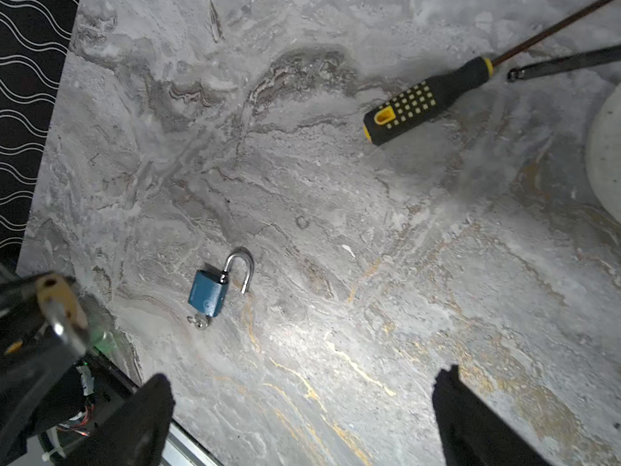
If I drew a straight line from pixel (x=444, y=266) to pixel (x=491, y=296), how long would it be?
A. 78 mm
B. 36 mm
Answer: B.
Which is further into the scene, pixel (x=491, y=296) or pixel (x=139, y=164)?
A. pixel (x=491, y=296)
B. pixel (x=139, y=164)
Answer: B.
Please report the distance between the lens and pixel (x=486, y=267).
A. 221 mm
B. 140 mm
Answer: A.
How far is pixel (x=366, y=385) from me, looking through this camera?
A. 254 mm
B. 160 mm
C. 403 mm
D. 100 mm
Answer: A.
